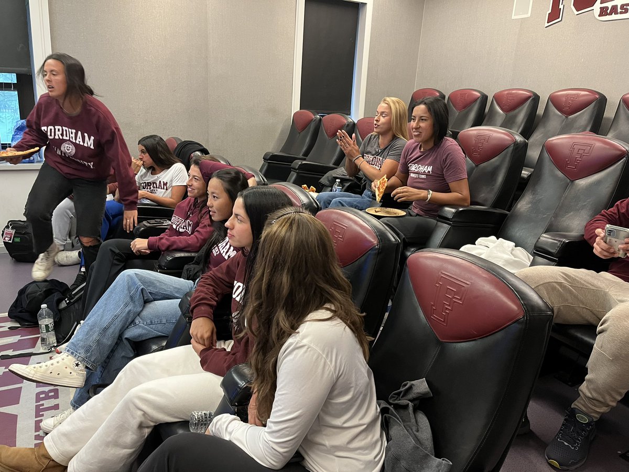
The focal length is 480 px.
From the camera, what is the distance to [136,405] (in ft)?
4.04

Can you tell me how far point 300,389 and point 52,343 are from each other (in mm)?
1898

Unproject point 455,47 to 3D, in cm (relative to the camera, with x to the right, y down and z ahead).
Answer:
(149, -199, 504)

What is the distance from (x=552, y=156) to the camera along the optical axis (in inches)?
95.0

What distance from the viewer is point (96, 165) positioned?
8.66 feet

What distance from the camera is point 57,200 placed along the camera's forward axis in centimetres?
267

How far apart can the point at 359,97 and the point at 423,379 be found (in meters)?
4.76

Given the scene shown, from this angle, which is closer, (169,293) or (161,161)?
(169,293)

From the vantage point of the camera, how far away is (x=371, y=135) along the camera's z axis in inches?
132

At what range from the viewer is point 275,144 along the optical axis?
5.22 meters

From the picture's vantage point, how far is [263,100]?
498cm

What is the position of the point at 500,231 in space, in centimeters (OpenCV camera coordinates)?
(97, -3, 249)

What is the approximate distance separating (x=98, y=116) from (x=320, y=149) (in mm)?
2546

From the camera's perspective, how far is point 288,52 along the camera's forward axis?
4.96 m

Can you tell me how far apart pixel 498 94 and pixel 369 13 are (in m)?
1.81

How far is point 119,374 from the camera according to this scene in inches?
56.9

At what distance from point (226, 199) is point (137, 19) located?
3044 mm

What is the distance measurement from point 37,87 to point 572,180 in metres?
4.03

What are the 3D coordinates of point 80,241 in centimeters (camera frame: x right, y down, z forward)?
(-133, 3, 271)

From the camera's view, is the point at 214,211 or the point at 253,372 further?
the point at 214,211

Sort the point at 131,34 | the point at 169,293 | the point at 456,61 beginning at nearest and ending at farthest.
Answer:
1. the point at 169,293
2. the point at 131,34
3. the point at 456,61

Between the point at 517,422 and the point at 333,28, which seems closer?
the point at 517,422

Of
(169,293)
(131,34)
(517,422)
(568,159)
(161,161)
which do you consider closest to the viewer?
(517,422)
